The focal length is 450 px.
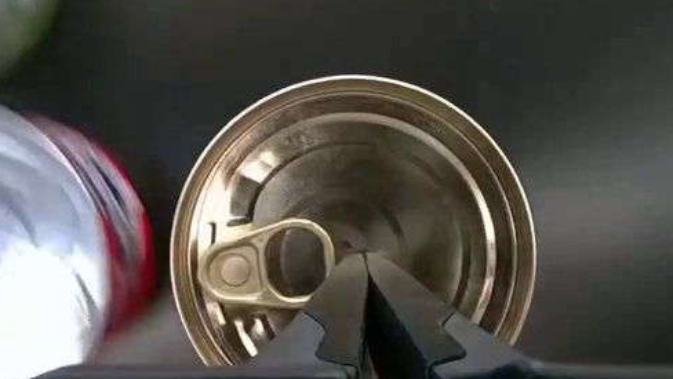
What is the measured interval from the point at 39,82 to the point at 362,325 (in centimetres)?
13.9

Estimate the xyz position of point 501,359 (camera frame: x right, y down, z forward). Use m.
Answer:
(0.021, 0.022, 0.058)

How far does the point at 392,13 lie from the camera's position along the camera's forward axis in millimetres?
144

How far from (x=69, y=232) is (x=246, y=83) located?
6.8 cm

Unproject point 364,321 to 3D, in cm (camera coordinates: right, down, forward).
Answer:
(0.5, 2.3, 7.6)

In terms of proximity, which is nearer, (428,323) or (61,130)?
(428,323)

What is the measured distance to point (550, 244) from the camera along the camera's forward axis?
0.146m

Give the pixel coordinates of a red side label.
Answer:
(128, 233)

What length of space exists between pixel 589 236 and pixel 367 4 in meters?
0.104

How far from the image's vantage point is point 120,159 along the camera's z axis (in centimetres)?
14.5

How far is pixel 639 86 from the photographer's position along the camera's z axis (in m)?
0.144

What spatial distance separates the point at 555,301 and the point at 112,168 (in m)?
0.146

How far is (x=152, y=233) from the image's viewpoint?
5.72 inches

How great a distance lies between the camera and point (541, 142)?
0.145 metres

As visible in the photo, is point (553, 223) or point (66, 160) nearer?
point (66, 160)

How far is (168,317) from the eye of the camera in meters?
0.148

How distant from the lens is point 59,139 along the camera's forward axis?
0.119 metres

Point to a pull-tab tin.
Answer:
(352, 218)

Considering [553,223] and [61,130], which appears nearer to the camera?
[61,130]
